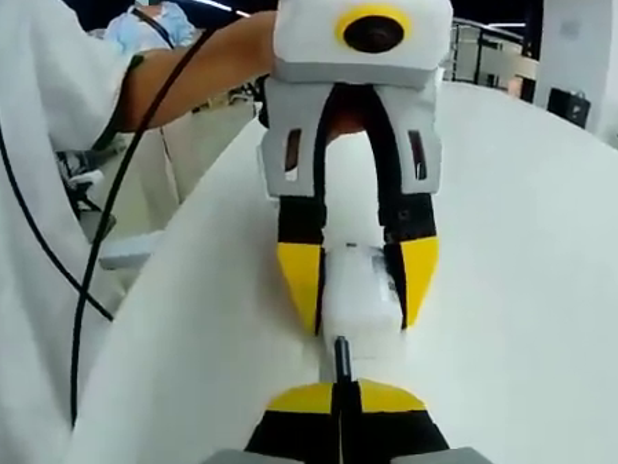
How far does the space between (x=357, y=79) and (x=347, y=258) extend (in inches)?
3.53

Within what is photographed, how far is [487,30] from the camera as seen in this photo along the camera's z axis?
13.140ft

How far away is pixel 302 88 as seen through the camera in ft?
0.437

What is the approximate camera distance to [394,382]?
0.120 metres

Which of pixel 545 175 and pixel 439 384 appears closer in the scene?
pixel 439 384

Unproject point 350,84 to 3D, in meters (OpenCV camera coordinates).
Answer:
(0.020, -0.080, 0.142)

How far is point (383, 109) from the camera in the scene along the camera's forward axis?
0.136 metres

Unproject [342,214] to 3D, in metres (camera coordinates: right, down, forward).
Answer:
(0.028, -0.015, 0.243)

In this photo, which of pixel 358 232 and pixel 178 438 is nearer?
pixel 178 438

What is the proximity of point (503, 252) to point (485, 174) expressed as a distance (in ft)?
0.522

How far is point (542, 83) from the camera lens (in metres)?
2.094

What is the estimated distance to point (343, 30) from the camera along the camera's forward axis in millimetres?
93

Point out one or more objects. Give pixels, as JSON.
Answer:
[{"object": "dark type-c cable", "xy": [340, 358]}]

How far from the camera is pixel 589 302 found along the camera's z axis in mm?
132

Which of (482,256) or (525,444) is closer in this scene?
(525,444)

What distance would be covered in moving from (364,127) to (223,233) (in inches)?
5.44

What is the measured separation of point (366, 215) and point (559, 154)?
479 mm

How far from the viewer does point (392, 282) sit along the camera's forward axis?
13.8 cm
